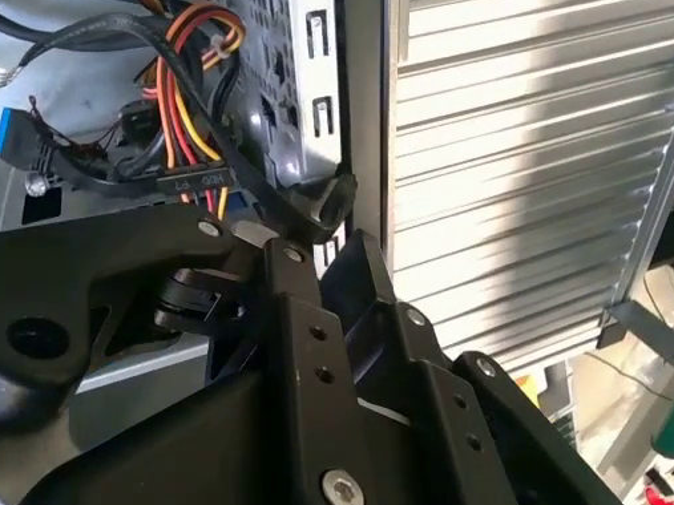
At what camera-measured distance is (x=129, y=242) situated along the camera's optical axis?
0.092 m

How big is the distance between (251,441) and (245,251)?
0.050 m

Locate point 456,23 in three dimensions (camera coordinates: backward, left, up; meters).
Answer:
(-0.343, -0.076, 0.147)

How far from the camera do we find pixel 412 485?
0.079m

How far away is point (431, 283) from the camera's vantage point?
1.525ft

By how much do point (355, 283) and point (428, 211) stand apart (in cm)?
29.2

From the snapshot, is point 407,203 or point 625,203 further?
point 625,203

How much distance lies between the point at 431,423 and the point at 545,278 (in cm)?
48.1

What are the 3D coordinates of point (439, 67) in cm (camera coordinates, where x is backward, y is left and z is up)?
(-35.4, -6.8, 12.3)

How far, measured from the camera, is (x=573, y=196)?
48.0 centimetres

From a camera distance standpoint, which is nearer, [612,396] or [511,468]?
[511,468]

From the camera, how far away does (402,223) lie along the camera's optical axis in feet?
1.360

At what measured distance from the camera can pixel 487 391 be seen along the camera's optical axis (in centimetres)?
11.0

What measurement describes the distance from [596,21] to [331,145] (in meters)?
0.326

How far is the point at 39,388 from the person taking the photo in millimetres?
60

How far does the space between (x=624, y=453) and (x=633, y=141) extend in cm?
142.7

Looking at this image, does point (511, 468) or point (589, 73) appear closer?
point (511, 468)

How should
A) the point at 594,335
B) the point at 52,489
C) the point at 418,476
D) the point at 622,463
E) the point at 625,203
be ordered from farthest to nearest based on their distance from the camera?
1. the point at 622,463
2. the point at 594,335
3. the point at 625,203
4. the point at 418,476
5. the point at 52,489

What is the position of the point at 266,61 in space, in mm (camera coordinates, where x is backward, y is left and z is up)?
(-212, 29, 77)

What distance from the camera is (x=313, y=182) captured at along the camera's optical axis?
15.8 cm

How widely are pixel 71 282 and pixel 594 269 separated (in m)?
0.569

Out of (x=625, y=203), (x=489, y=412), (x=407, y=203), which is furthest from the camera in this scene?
(x=625, y=203)

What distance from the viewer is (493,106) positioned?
0.393m
